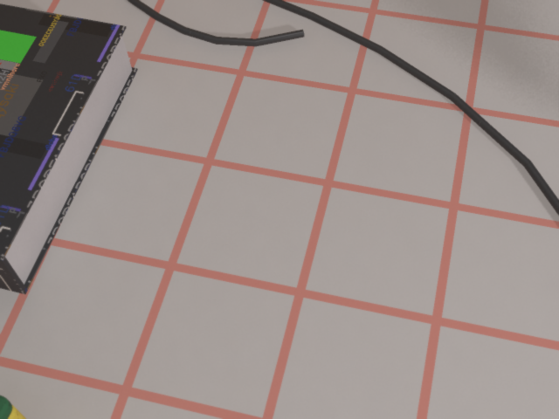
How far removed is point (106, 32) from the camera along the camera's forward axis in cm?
33.0

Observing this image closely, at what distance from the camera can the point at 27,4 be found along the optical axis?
38.1 cm

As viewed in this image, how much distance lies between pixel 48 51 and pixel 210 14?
8.4cm

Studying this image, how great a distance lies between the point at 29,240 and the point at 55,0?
146 millimetres

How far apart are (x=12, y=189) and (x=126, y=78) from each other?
86 mm

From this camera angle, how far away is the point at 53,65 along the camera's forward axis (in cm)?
32.1

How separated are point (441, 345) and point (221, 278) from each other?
0.278ft

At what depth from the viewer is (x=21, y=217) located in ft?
0.921

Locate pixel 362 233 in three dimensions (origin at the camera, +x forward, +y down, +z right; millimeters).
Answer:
(304, 9, 33)

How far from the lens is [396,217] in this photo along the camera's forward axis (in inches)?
12.08

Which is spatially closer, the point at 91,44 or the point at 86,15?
the point at 91,44

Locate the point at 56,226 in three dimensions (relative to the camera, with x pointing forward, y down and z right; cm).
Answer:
(30.9, 0.7, -8.9)

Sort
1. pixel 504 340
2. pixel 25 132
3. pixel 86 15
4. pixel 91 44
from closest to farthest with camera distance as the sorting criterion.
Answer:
1. pixel 504 340
2. pixel 25 132
3. pixel 91 44
4. pixel 86 15

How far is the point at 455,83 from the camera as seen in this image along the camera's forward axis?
34.4cm

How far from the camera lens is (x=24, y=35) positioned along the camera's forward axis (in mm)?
331

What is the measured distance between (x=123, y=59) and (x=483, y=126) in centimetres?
15.8

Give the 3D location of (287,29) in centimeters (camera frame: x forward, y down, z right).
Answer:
(36.5, -8.5, 0.4)

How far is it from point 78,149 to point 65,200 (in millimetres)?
21

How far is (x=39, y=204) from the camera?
294mm

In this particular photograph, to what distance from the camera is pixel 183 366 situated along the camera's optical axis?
277 millimetres

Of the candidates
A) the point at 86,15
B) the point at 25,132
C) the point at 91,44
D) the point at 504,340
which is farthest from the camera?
the point at 86,15

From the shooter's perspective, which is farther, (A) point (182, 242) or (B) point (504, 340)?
(A) point (182, 242)
